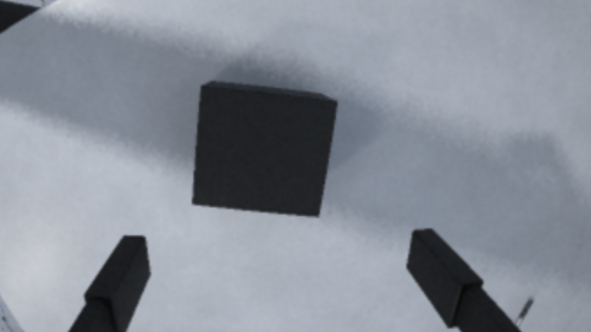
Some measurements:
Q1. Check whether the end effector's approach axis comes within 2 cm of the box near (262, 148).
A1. Yes.

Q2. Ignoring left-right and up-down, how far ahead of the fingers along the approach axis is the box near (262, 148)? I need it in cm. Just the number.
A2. 11

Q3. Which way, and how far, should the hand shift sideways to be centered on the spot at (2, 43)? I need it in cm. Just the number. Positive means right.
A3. -22

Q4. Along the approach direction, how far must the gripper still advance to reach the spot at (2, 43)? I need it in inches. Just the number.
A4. 7

